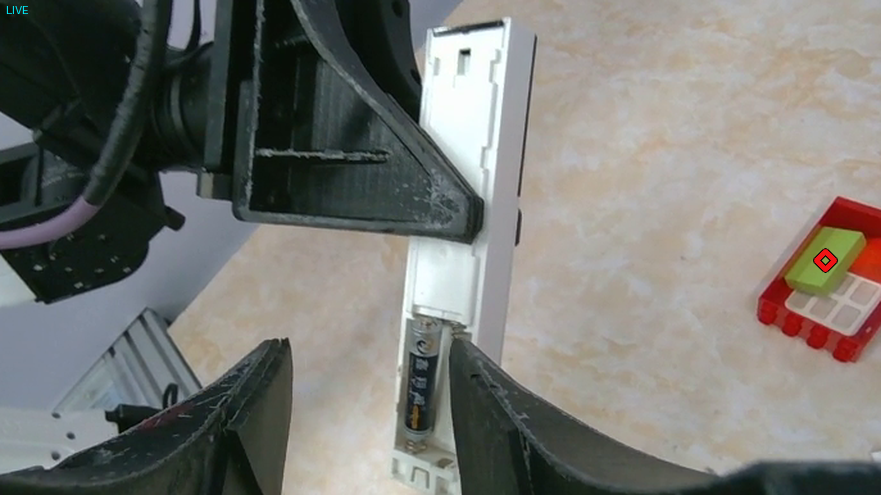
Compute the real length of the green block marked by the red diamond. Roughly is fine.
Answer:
Somewhere around 54 millimetres.
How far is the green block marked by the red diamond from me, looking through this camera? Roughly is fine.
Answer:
I'd estimate 384 millimetres.
